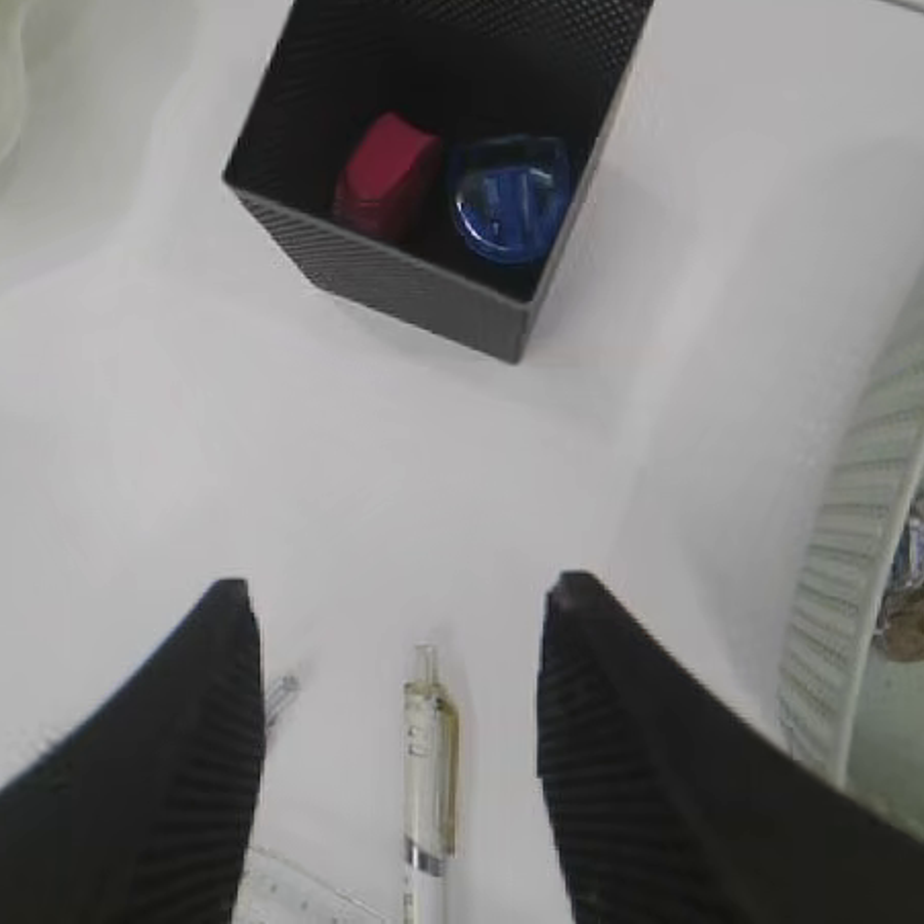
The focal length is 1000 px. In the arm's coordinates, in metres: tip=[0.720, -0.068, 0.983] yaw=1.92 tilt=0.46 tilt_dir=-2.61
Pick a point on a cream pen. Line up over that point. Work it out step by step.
Cream pen: at (429, 777)
Where the gripper would land: (436, 492)
Error right in the image ≈ -0.002 m
Error up in the image ≈ -0.083 m
Image right, in the arm's axes = (cos(yaw), sin(yaw)) = (cos(1.92), sin(1.92)) = (-0.342, 0.940)
Image up, in the arm's axes = (-sin(yaw), cos(yaw)) = (-0.940, -0.342)
Move = error right × image right + error up × image up = -0.002 × (-0.342, 0.940) + (-0.083) × (-0.940, -0.342) = (0.079, 0.027) m
Target = tip + move = (0.720, -0.068) + (0.079, 0.027) = (0.799, -0.041) m
Distance to move = √(0.079² + 0.027²) = 0.083 m
Lined up before the move (within 0.02 m)? 0.083 ≥ 0.02, so no
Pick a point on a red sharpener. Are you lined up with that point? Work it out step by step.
Red sharpener: at (386, 175)
Where the gripper would land: (436, 492)
Error right in the image ≈ -0.012 m
Error up in the image ≈ 0.090 m
Image right, in the arm's axes = (cos(yaw), sin(yaw)) = (cos(1.92), sin(1.92)) = (-0.342, 0.940)
Image up, in the arm's axes = (-sin(yaw), cos(yaw)) = (-0.940, -0.342)
Move = error right × image right + error up × image up = -0.012 × (-0.342, 0.940) + 0.090 × (-0.940, -0.342) = (-0.080, -0.042) m
Target = tip + move = (0.720, -0.068) + (-0.080, -0.042) = (0.640, -0.110) m
Distance to move = √((-0.080)² + (-0.042)²) = 0.090 m
Lined up (within 0.02 m)? 0.090 ≥ 0.02, so no
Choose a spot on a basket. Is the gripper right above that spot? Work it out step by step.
Basket: at (894, 484)
Where the gripper would land: (436, 492)
Error right in the image ≈ 0.103 m
Error up in the image ≈ 0.007 m
Image right, in the arm's axes = (cos(yaw), sin(yaw)) = (cos(1.92), sin(1.92)) = (-0.342, 0.940)
Image up, in the arm's axes = (-sin(yaw), cos(yaw)) = (-0.940, -0.342)
Move = error right × image right + error up × image up = 0.103 × (-0.342, 0.940) + 0.007 × (-0.940, -0.342) = (-0.042, 0.094) m
Target = tip + move = (0.720, -0.068) + (-0.042, 0.094) = (0.678, 0.026) m
Distance to move = √((-0.042)² + 0.094²) = 0.103 m
Lined up (within 0.02 m)? 0.103 ≥ 0.02, so no
